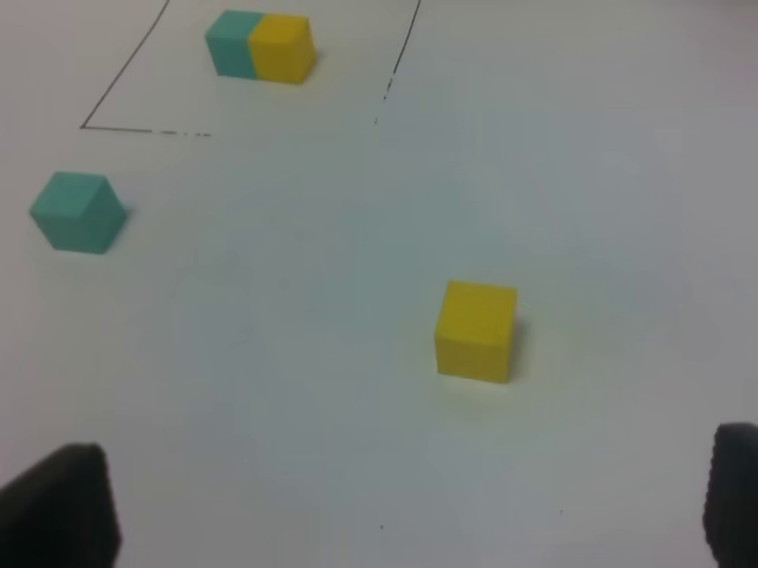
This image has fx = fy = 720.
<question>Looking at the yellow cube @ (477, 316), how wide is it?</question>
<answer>1.6 inches</answer>
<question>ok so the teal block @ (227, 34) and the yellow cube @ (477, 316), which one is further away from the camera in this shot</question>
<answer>the teal block</answer>
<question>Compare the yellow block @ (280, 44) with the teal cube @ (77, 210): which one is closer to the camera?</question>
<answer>the teal cube</answer>
